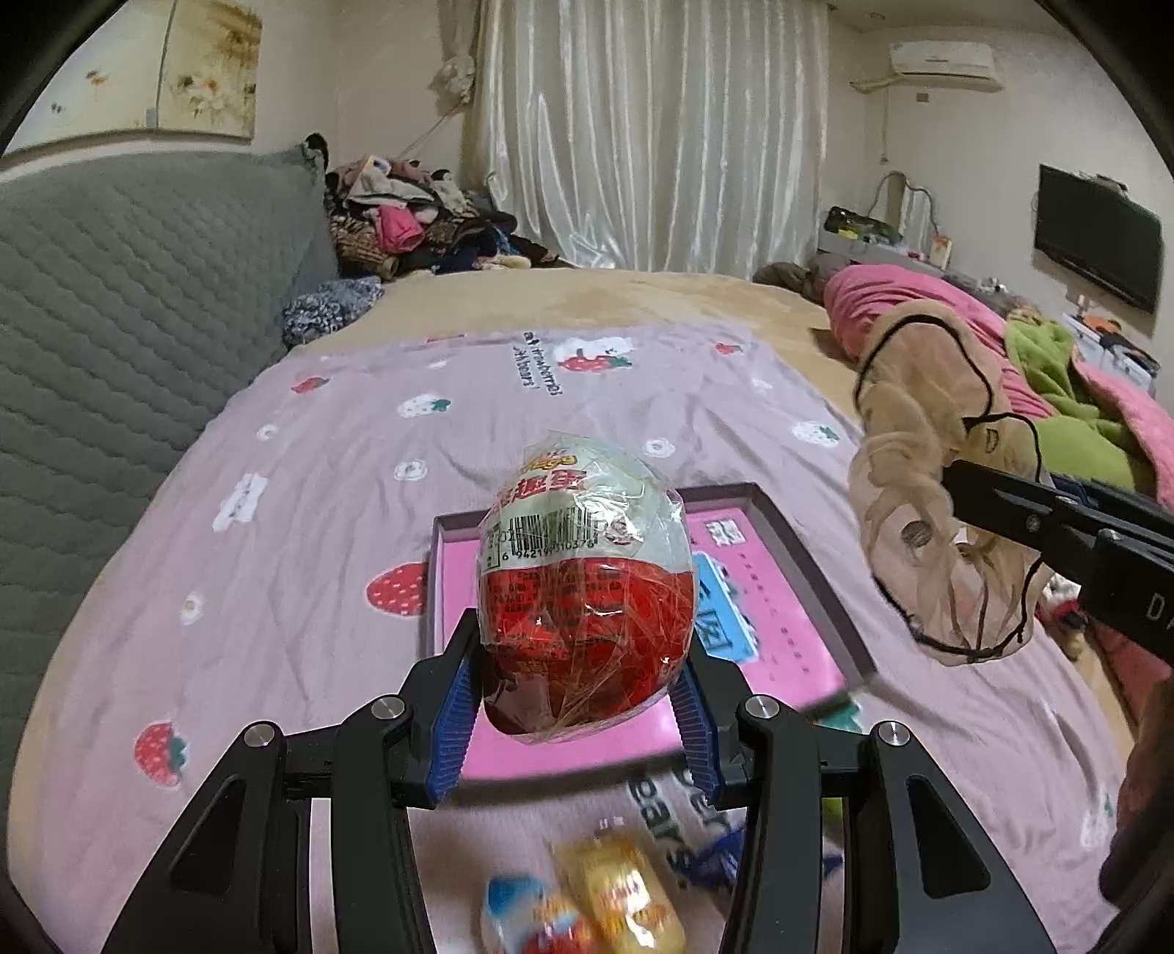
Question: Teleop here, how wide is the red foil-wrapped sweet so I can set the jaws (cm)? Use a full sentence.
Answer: A grasp on the red foil-wrapped sweet requires a jaw opening of about 4.7 centimeters.

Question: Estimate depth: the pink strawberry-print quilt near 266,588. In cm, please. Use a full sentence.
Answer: From where the picture was taken, the pink strawberry-print quilt is about 32.8 centimeters away.

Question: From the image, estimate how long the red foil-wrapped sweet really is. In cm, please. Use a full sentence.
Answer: A ruler laid along the red foil-wrapped sweet would read about 6.6 centimeters.

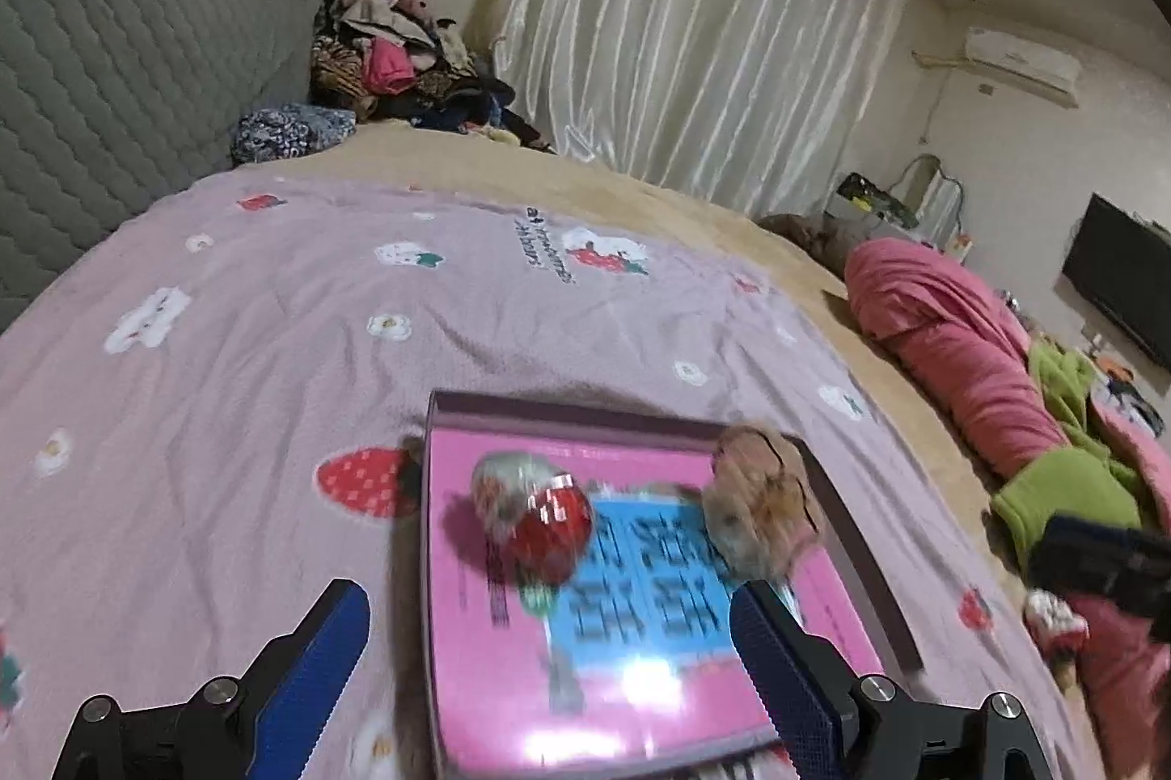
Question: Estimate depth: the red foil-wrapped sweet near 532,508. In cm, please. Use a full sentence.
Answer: From where the picture was taken, the red foil-wrapped sweet near 532,508 is about 23.8 centimeters away.

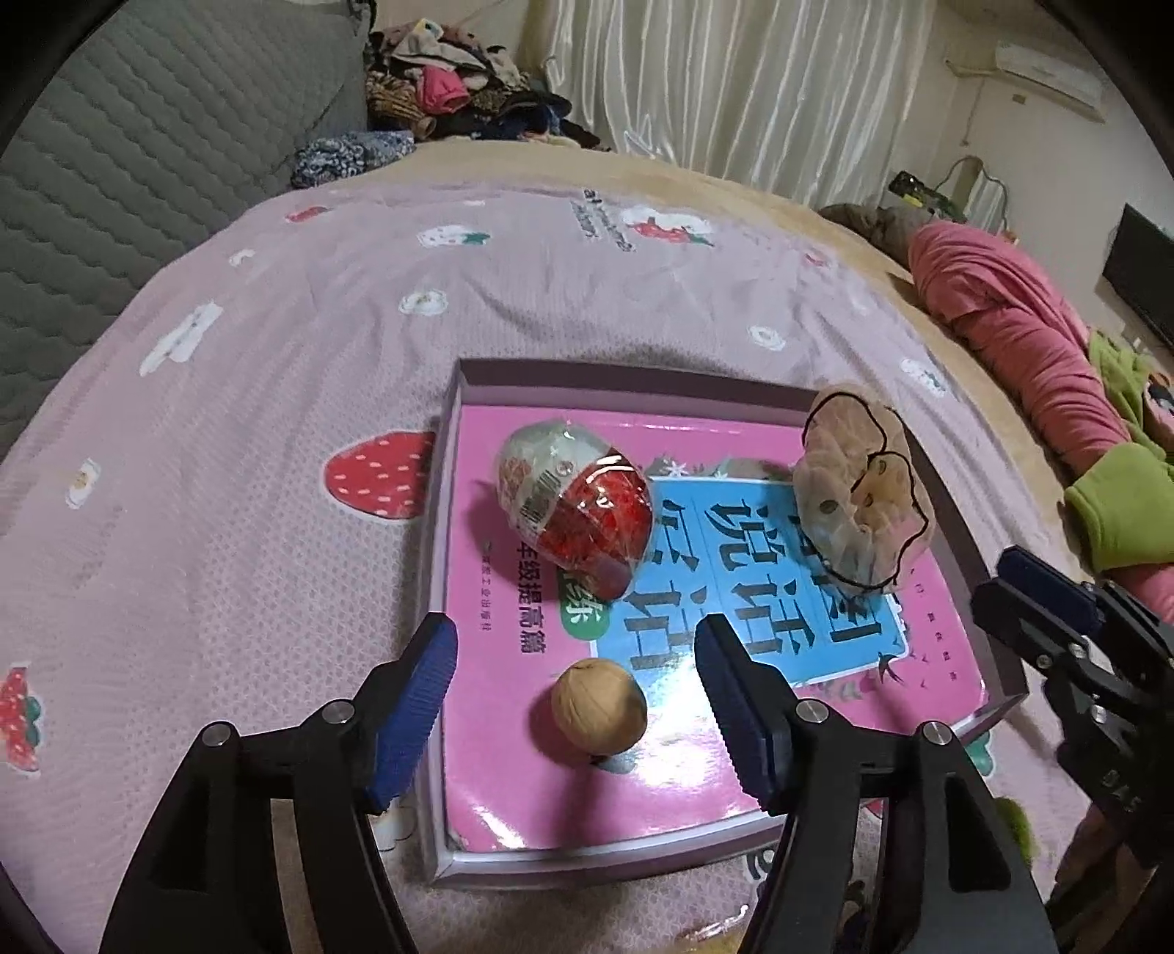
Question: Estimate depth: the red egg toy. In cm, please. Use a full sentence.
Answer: From where the picture was taken, the red egg toy is about 15.8 centimeters away.

